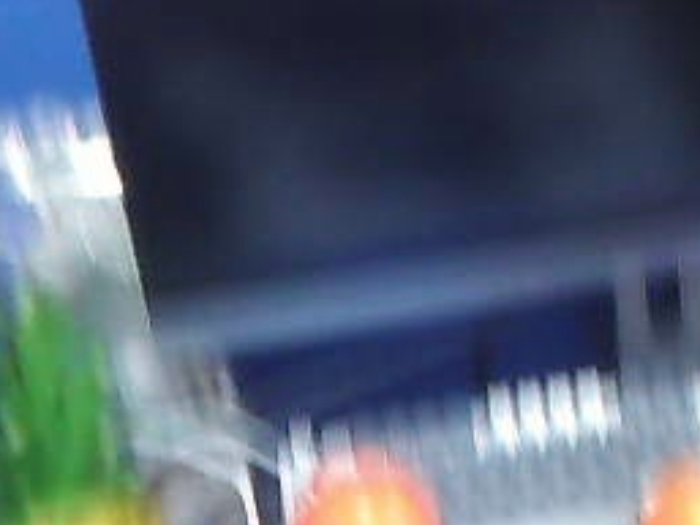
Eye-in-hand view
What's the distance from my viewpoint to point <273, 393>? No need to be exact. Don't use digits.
Eight hundred seven millimetres.
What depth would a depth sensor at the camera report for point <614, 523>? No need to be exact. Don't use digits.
Six hundred fifty-eight millimetres.
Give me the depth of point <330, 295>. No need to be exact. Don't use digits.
Six hundred forty-five millimetres.
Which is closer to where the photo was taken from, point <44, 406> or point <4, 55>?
Point <44, 406>.
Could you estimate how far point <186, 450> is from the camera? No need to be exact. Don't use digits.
Six hundred fifty-nine millimetres.
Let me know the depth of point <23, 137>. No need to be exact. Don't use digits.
Six hundred seventy-four millimetres.
